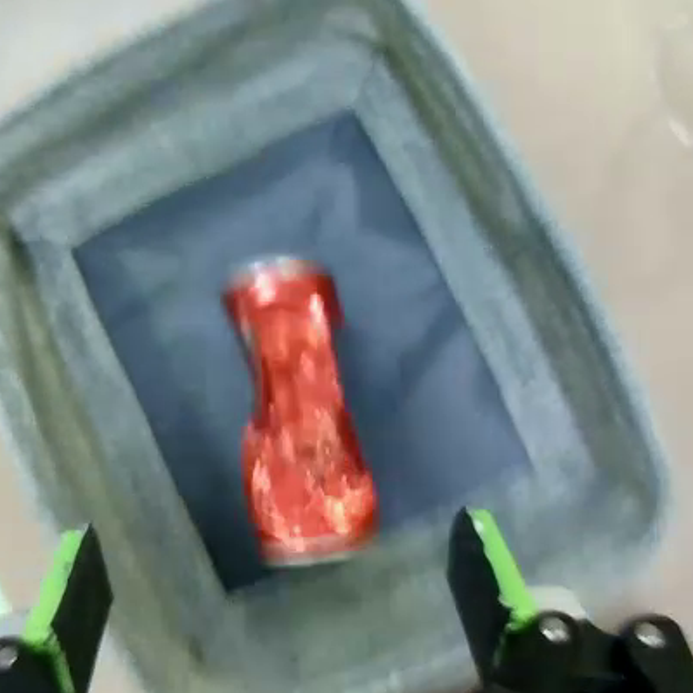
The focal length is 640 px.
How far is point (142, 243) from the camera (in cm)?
31.2
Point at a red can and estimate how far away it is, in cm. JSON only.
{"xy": [309, 485], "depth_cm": 25.1}
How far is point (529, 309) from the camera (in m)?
0.272
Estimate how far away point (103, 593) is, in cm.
13.1
